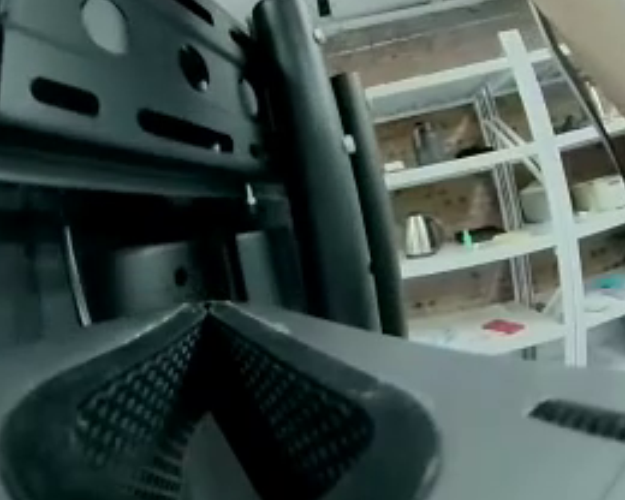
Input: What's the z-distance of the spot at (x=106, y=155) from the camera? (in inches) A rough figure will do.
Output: Around 5 inches.
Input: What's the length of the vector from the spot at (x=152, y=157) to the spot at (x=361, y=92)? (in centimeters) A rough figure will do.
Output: About 38 centimeters.
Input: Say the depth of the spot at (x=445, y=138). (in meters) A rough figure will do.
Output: The spot at (x=445, y=138) sits about 2.33 meters away.
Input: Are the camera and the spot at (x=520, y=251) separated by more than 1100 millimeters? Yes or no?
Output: Yes
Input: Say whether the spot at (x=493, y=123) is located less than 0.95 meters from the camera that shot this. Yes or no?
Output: No
